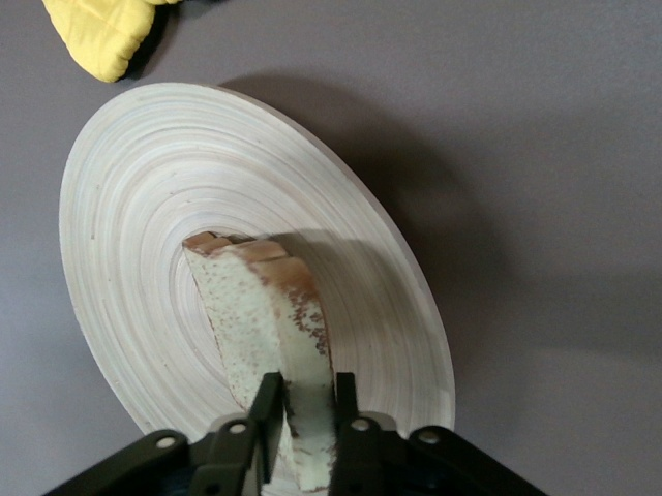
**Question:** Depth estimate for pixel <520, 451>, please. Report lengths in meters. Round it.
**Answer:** Maybe 0.22m.

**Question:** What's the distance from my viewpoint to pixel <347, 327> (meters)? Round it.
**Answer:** It's 0.21m away.

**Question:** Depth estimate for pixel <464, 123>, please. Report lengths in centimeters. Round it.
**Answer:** I'd say 18cm.

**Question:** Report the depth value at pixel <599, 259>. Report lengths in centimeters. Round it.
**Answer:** 17cm or so.

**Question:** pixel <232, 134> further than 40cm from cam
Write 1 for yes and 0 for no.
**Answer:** 0

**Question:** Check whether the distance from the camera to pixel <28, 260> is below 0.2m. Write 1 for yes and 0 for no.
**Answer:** 0

